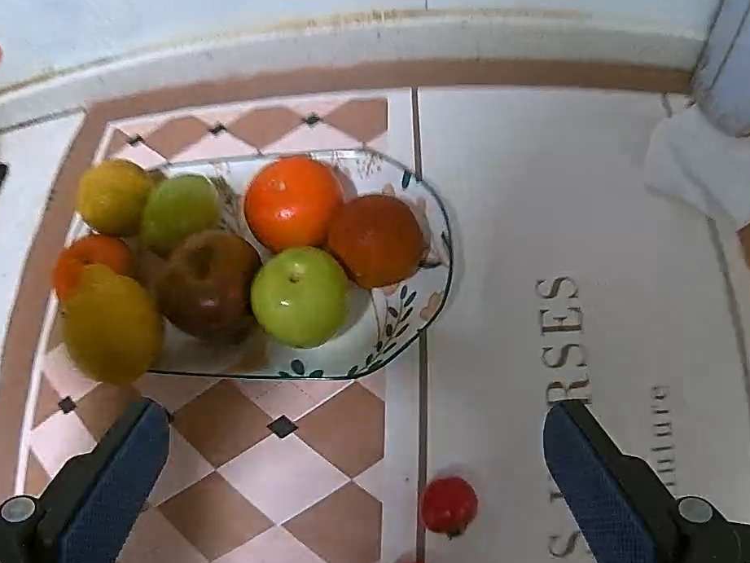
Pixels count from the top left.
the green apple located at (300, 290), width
2.1 in

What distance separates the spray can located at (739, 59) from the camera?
11.1 in

